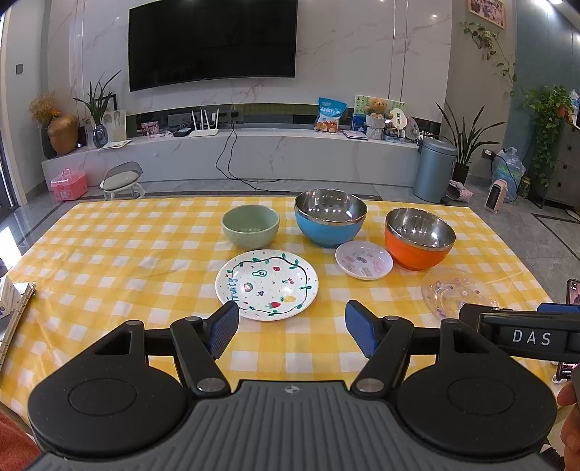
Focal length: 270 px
- Can you estimate how wide the white fruit-painted plate at (x=266, y=284) actually is?
A. 9.4 cm
B. 6.3 cm
C. 14.1 cm
- C.
- How far is the yellow checked tablecloth at (x=120, y=254) from me, looking through this camera?
A. 9.0 cm
B. 19.3 cm
C. 41.2 cm
- C.
- Determine the physical width of the blue steel-lined bowl at (x=329, y=223).
A. 27.8 cm
B. 17.4 cm
C. 44.6 cm
D. 10.8 cm
- D.
- which of the small white dish at (x=363, y=260) and the white fruit-painted plate at (x=266, y=284) does the camera see from farther away
A. the white fruit-painted plate
B. the small white dish
- B.
